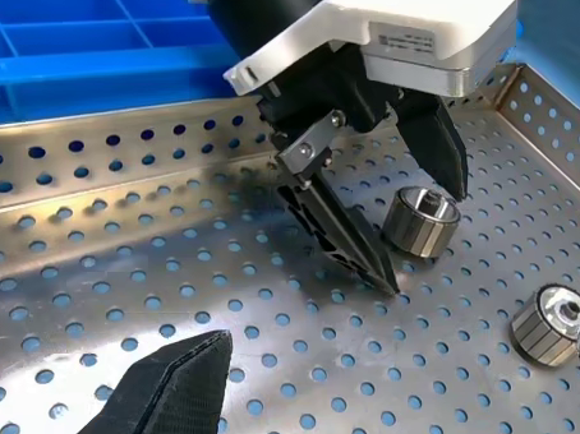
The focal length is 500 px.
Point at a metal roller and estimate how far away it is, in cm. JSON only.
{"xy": [547, 327], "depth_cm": 23.0}
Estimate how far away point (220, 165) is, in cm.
26.0
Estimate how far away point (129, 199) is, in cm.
23.2
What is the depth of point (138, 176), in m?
0.237
